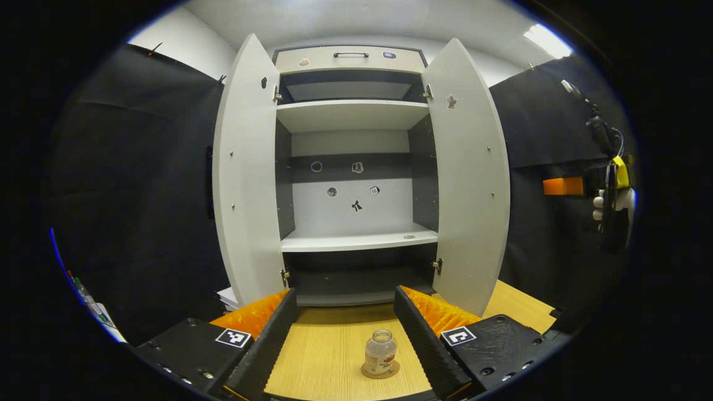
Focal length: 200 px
between pixel x=267, y=186 and the grey cabinet seen at x=352, y=182 which is further from camera

The grey cabinet seen at x=352, y=182

More than 30 inches between the camera and the cabinet shelves seen at x=358, y=241? Reply YES or NO.

NO

please estimate depth for pixel x=400, y=238
(in inches) Round it. Say it as you would aloud.

Twenty-one inches

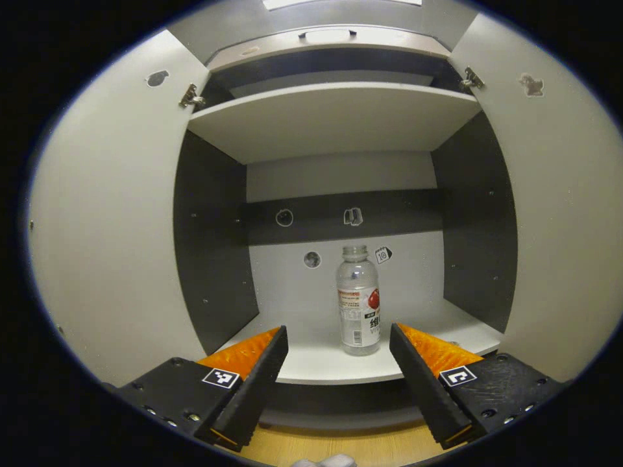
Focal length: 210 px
between pixel x=476, y=161 and pixel x=315, y=320 which is further from camera

Pixel x=315, y=320

More than 12 inches between the camera and pixel x=276, y=297? Reply YES or NO.

YES

please estimate depth for pixel x=193, y=192
(in inches) Round it. Say it as you would aloud.

Eleven inches

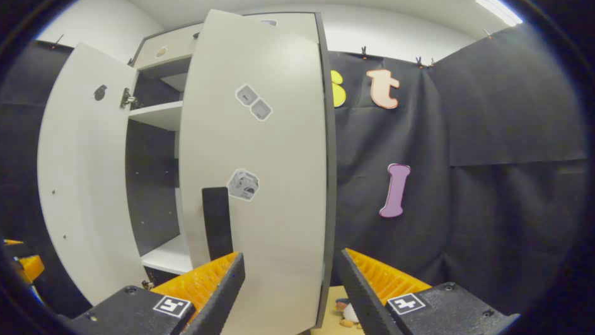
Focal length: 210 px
between pixel x=316, y=117 and pixel x=238, y=135 which is further from camera

Pixel x=316, y=117

More than 22 inches between the camera and pixel x=245, y=107? Reply YES or NO.

NO

please estimate depth for pixel x=172, y=187
(in inches) Round it. Say it as you would aloud.

Twenty-four inches

